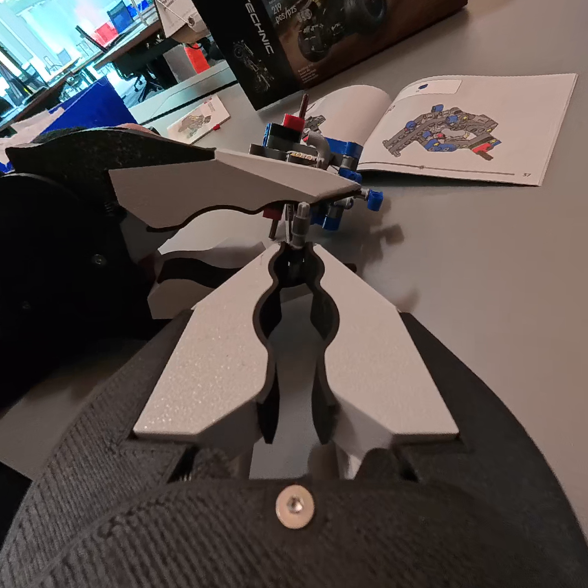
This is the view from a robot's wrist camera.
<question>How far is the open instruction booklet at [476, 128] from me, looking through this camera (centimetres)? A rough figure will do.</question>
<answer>21 cm</answer>
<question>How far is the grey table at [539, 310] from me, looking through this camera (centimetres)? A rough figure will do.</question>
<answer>14 cm</answer>
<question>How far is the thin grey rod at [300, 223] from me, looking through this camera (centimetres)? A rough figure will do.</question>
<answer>14 cm</answer>
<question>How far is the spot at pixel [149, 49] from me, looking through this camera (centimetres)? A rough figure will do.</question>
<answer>187 cm</answer>
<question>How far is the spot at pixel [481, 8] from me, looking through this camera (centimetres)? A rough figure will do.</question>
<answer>31 cm</answer>
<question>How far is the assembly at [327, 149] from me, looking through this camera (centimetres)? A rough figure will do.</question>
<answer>16 cm</answer>
